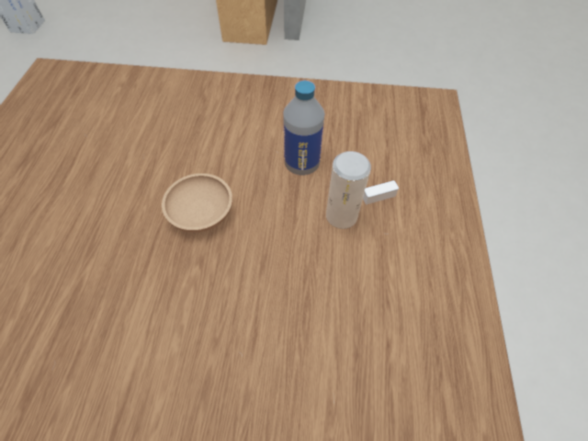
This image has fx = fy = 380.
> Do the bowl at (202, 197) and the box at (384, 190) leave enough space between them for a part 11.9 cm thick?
Yes
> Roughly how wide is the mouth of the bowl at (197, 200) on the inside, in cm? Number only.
10.4
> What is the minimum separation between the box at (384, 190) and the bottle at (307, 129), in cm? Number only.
9.9
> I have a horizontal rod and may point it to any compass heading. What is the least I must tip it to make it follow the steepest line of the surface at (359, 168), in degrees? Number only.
1
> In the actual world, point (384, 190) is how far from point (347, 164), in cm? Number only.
14.1
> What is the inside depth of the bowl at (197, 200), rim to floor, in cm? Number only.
3.0
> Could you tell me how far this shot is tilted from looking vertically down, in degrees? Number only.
33
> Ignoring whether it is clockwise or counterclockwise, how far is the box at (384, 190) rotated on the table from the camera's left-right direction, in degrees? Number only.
19
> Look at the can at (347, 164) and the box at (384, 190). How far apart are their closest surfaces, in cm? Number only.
2.4
